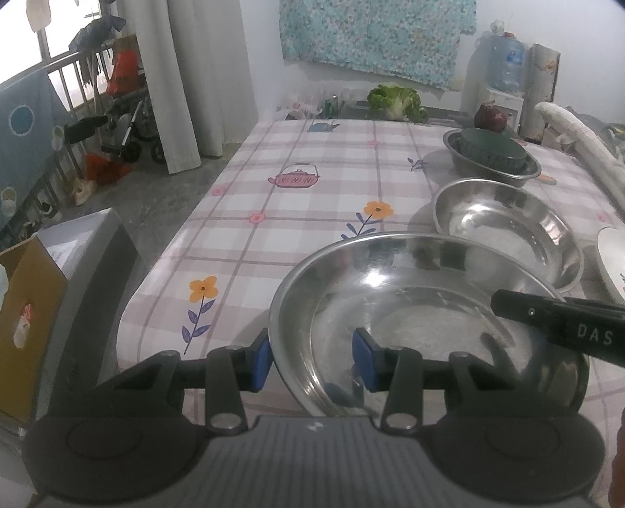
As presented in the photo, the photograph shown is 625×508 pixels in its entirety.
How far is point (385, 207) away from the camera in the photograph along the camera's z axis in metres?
0.37

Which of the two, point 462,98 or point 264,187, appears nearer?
point 264,187

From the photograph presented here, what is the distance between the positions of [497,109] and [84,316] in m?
1.13

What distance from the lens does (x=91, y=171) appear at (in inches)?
63.41

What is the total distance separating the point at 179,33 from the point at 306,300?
5.683 feet

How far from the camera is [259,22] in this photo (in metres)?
1.45

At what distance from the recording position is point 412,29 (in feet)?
5.06

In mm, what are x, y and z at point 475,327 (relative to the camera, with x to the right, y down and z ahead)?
(111, 50, 177)

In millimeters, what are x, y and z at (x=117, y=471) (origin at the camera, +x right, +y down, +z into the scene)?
(-37, 41, 35)

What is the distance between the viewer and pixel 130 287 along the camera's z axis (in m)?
0.65

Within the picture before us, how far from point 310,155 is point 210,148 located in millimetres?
1388

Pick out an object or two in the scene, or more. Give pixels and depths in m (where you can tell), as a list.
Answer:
- lettuce (395,101): 0.704 m
- white plate (614,264)
- shallow steel bowl (423,312): 0.191 m
- grey box (89,248): 0.508 m
- dark green bowl (495,149): 0.366 m
- red onion (491,117): 0.641 m

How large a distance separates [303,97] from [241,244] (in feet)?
6.86

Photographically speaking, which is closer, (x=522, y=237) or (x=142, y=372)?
(x=142, y=372)

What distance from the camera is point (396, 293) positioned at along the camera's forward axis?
0.660ft

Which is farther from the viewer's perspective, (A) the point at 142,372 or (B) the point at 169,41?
(B) the point at 169,41

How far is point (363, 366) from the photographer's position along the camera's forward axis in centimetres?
11.4

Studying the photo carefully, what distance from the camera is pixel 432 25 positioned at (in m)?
1.48
